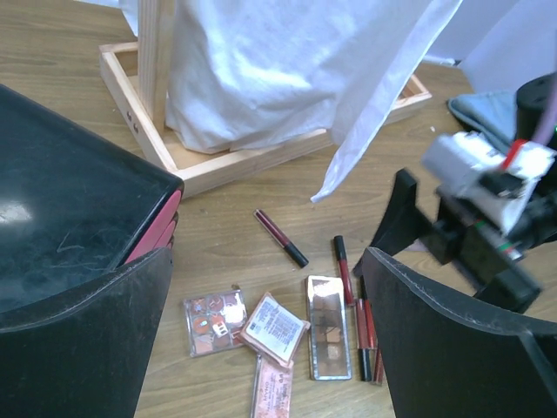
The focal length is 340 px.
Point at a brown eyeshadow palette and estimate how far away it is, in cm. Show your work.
Position in the image: (329, 350)
Endpoints: (326, 277), (331, 379)
Apparent size = √((331 - 326)² + (379 - 277)²) = 102 px
Physical size ≈ 12.6 cm
Depth = focal length × physical size / apparent size = 340 × 12.6 / 102 = 42.0 cm
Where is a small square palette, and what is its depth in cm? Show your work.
Position in the image: (218, 315)
Endpoints: (188, 328), (246, 317)
Apparent size = √((246 - 188)² + (328 - 317)²) = 59 px
Physical size ≈ 6.7 cm
Depth = focal length × physical size / apparent size = 340 × 6.7 / 59 = 38.6 cm
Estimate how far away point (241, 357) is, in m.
0.394
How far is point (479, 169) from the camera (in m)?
0.207
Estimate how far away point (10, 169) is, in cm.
22.4
